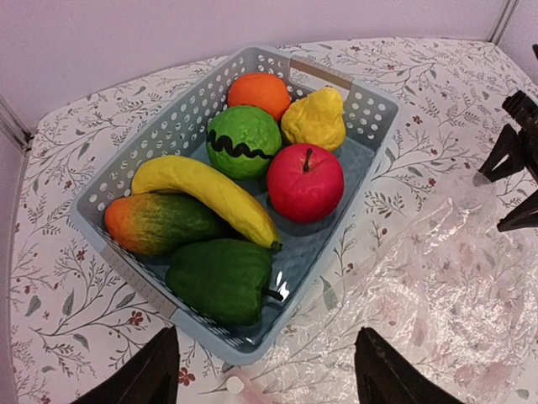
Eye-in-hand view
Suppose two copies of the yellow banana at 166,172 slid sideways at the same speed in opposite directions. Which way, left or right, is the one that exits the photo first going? left
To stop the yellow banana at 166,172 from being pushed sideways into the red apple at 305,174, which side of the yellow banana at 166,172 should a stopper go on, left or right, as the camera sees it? right
